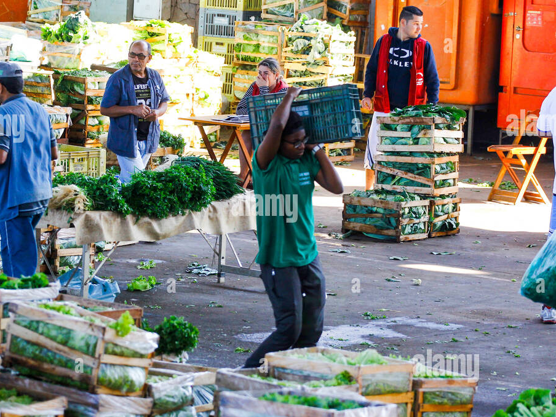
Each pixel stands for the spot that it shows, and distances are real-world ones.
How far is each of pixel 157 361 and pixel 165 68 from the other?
39.1ft

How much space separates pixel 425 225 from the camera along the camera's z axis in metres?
13.0

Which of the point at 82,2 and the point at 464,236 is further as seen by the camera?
the point at 82,2

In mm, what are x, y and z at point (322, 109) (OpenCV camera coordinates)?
(288, -639, 6465)

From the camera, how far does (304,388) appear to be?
430 centimetres

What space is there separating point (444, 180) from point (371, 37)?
7.60 metres

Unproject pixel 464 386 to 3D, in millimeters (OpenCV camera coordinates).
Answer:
(988, 943, 5260)

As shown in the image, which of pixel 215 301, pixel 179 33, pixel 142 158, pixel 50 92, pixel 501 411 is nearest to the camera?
pixel 501 411

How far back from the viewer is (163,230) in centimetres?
905

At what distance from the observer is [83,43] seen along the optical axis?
15972 millimetres

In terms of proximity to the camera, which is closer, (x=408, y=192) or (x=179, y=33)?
(x=408, y=192)

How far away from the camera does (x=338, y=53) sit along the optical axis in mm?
18396

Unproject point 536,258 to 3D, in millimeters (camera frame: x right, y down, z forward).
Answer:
(1865, 363, 7214)

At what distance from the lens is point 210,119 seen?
1487 cm

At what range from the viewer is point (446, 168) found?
43.0 ft

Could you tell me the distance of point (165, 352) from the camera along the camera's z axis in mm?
5858

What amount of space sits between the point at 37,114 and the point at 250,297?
318cm

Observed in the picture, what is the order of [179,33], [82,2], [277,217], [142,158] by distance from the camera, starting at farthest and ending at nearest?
[82,2]
[179,33]
[142,158]
[277,217]

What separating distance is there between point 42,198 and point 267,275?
2.33m

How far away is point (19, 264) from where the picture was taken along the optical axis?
782 centimetres

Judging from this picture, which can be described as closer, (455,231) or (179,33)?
(455,231)

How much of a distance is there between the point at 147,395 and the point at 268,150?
1956 mm

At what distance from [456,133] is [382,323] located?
15.5ft
